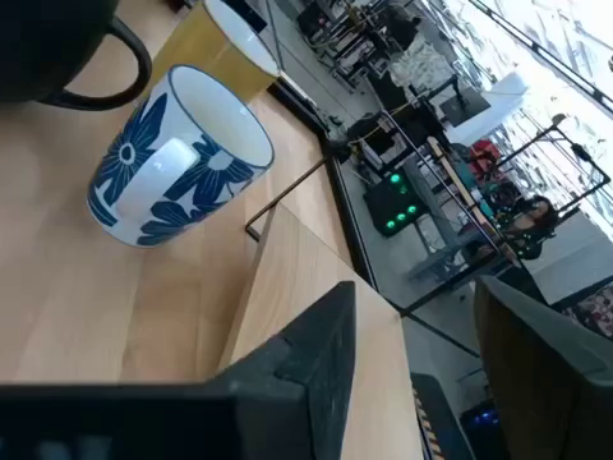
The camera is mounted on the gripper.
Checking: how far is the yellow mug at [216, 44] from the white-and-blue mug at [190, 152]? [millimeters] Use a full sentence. The yellow mug at [216, 44] and the white-and-blue mug at [190, 152] sit about 158 mm from each other.
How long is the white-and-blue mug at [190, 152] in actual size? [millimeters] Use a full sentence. At full length, the white-and-blue mug at [190, 152] measures close to 124 mm.
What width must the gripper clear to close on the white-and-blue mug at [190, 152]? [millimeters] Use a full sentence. A grasp on the white-and-blue mug at [190, 152] requires a jaw opening of about 74 mm.
